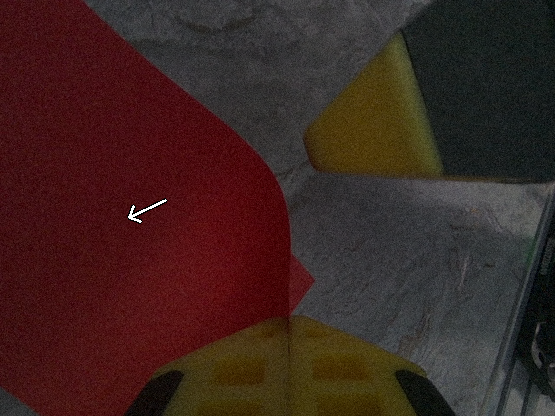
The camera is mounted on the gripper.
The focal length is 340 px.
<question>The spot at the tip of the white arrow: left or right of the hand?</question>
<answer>left</answer>
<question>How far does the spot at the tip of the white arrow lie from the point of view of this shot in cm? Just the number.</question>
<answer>11.8</answer>
